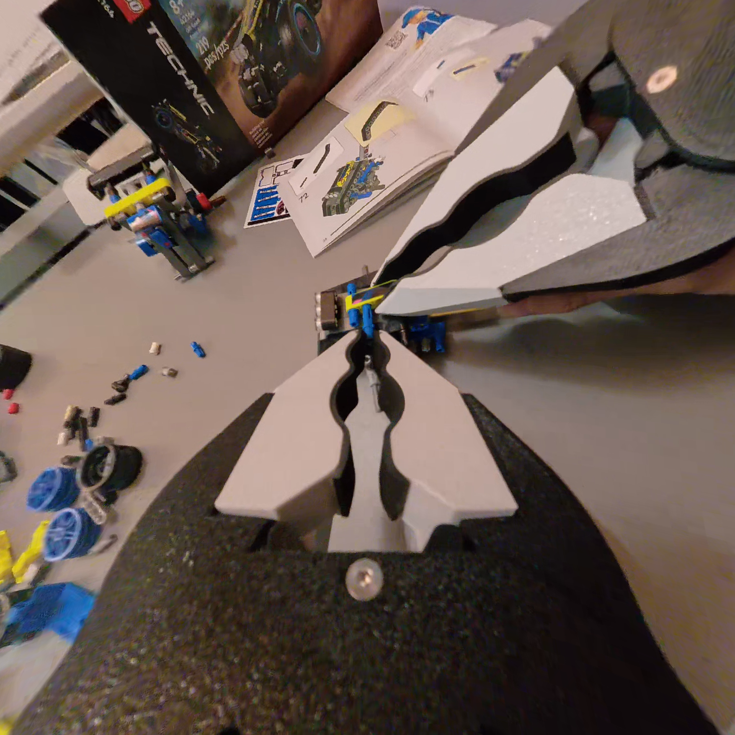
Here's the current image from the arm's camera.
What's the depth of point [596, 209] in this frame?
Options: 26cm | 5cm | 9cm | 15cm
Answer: 9cm
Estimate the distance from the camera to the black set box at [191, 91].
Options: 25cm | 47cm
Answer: 25cm
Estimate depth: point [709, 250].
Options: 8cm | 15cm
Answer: 8cm
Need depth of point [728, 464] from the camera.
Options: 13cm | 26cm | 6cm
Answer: 13cm
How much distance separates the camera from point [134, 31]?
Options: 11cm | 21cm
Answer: 21cm
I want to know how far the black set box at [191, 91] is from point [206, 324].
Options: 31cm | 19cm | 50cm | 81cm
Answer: 19cm
